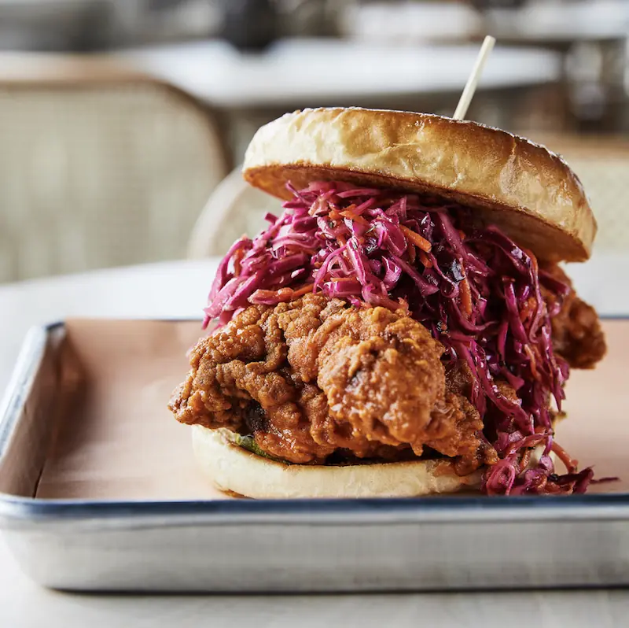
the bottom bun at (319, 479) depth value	16.3 inches.
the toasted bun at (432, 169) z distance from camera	16.0 inches.
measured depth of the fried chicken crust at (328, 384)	15.5 inches.
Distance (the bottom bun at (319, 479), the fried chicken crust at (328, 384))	1.4 inches.
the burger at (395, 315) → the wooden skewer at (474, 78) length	3.8 inches.
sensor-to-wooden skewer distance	17.8 inches.
